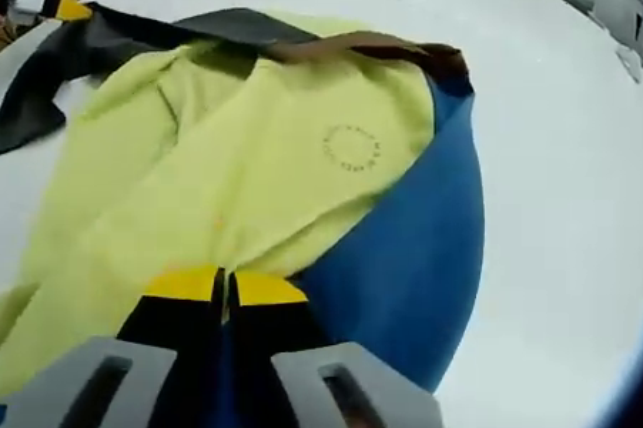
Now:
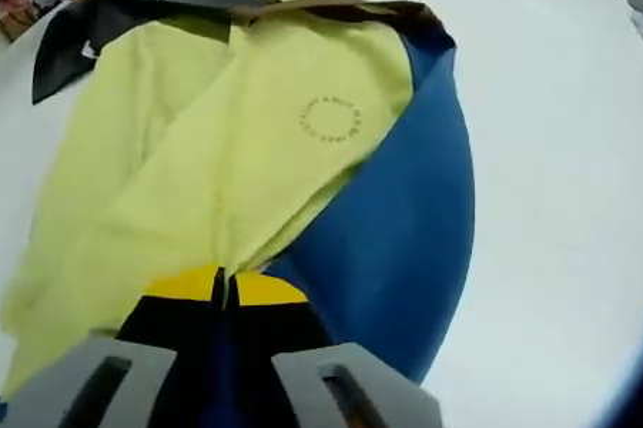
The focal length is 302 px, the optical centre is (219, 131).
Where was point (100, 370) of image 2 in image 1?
on the gripper
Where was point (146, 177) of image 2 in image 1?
[140, 250]
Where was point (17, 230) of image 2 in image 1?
out of view
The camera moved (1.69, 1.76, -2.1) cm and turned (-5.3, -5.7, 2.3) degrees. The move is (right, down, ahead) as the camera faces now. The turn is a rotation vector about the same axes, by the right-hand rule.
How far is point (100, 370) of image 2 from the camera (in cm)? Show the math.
Same point in image 1: it moves with the camera, so can't triangulate
Estimated depth ~ 4.8 cm
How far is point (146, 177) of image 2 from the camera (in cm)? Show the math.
Same point in image 1: (140, 250)
Lens distortion: too large to triangulate
Estimated depth ~ 14.8 cm
